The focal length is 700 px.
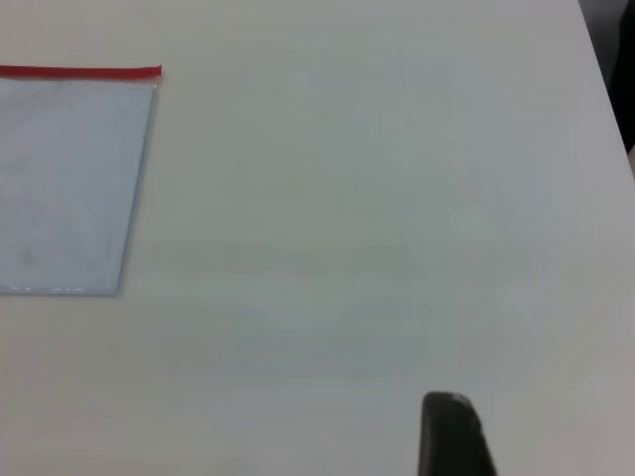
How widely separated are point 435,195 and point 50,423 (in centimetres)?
33.5

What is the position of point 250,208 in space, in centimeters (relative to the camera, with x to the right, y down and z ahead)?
(-5.4, -2.4, 56.7)

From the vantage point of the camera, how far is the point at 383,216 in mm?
566

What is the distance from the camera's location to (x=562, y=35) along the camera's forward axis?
2.249 feet

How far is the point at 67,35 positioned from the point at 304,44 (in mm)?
223

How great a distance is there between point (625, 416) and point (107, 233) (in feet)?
1.30

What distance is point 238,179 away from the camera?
22.96 inches

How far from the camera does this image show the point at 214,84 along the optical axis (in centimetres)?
64.1

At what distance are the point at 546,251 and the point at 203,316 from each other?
0.27 meters

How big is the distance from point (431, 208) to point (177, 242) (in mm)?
204

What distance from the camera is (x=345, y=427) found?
0.47m

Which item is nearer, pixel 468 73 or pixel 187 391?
pixel 187 391

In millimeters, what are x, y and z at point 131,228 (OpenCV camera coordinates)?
(-146, -8, 555)

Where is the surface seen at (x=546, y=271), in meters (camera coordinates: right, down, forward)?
(0.173, 0.025, 0.541)

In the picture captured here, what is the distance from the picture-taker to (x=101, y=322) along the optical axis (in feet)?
1.67

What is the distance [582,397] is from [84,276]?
36.6cm

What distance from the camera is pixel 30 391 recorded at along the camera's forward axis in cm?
48.0

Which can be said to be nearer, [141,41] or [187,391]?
[187,391]

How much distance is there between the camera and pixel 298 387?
48.4 cm

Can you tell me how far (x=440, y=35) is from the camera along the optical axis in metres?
0.68
